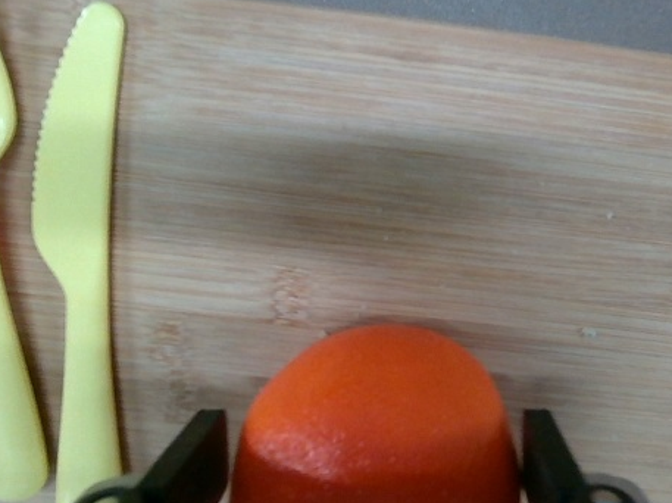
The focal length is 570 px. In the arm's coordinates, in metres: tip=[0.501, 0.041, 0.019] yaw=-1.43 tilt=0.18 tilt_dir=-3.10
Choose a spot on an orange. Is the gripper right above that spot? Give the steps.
Orange: pixel (368, 449)
Going straight down, the gripper lands at: (377, 403)
Error right in the image: about 0.003 m
Error up in the image: about 0.022 m, after correcting for the viewing angle (in raw pixels, the point is below the landing spot)
Image right, in the arm's axes = (cos(yaw), sin(yaw)) = (cos(-1.43), sin(-1.43)) = (0.140, -0.990)
Image up, in the arm's axes = (-sin(yaw), cos(yaw)) = (0.990, 0.140)
Move = error right * image right + error up * image up = 0.003 * (0.140, -0.990) + 0.022 * (0.990, 0.140) = (0.022, 0.000) m
Goal = tip + move = (0.501, 0.041) + (0.022, 0.000) = (0.523, 0.041) m
Distance to move = sqrt(0.022^2 + 0.000^2) = 0.022 m
Lined up (within 0.02 m)? 0.022 >= 0.02, so no
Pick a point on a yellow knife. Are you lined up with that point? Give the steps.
Yellow knife: pixel (84, 250)
Going straight down, the gripper lands at: (377, 403)
Error right in the image: about -0.082 m
Error up in the image: about 0.051 m
Image right, in the arm's axes = (cos(yaw), sin(yaw)) = (cos(-1.43), sin(-1.43)) = (0.140, -0.990)
Image up, in the arm's axes = (-sin(yaw), cos(yaw)) = (0.990, 0.140)
Move = error right * image right + error up * image up = -0.082 * (0.140, -0.990) + 0.051 * (0.990, 0.140) = (0.039, 0.088) m
Goal = tip + move = (0.501, 0.041) + (0.039, 0.088) = (0.540, 0.129) m
Distance to move = sqrt(0.039^2 + 0.088^2) = 0.096 m
Lined up (within 0.02 m)? 0.096 >= 0.02, so no
